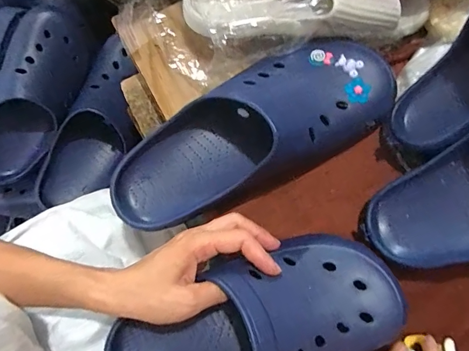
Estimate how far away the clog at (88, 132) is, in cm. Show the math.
Edge pixels: (125, 51), (45, 207)
Actual size ≈ 26.2 cm
Size in pixels = √((125 - 45)² + (207 - 51)²) = 175 px
Focal length ≈ 400 px
Depth = focal length · actual size / size in pixels = 400 · 26.2 / 175 = 59.9 cm
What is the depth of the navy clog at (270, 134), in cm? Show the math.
Edge pixels: (112, 204), (388, 66)
Actual size ≈ 30.3 cm
Size in pixels = √((388 - 112)² + (204 - 66)²) = 309 px
Depth = focal length · actual size / size in pixels = 400 · 30.3 / 309 = 39.2 cm
